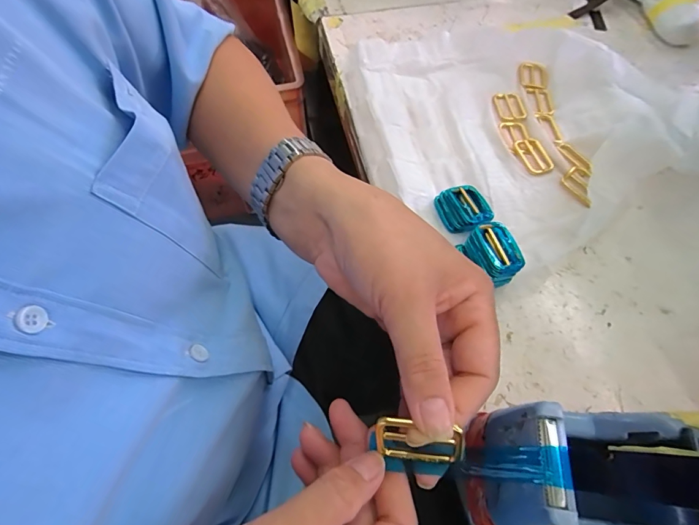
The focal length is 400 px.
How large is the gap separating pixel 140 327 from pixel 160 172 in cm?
7.9

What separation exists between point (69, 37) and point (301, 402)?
0.990ft

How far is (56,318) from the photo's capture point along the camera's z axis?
0.537 feet

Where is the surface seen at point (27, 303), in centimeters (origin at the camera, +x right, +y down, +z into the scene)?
(-12.5, 1.6, 15.4)

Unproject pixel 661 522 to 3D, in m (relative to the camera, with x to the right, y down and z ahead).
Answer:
(0.154, 0.129, 0.196)

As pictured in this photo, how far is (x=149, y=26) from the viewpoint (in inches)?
10.47

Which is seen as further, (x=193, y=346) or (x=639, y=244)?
(x=639, y=244)

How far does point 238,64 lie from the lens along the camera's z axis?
1.047ft

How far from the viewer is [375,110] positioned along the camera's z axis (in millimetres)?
431

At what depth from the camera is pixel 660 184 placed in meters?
0.380

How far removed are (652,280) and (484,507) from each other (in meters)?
0.251

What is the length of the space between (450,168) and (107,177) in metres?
0.316

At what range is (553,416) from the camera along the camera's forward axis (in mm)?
201

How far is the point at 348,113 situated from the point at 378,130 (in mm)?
66

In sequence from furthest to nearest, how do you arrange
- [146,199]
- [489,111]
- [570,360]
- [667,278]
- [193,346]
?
[489,111]
[667,278]
[570,360]
[193,346]
[146,199]

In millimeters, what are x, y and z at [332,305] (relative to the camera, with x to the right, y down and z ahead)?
(-17, 43, 401)

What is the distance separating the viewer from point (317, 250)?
233 mm

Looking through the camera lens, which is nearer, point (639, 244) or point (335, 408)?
point (335, 408)

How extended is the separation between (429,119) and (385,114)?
0.052 meters

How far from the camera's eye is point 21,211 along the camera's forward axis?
0.492 ft

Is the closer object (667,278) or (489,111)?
(667,278)

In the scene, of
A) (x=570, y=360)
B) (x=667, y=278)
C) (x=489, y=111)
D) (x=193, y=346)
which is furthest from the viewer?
(x=489, y=111)

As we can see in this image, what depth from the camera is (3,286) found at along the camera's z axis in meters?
0.147
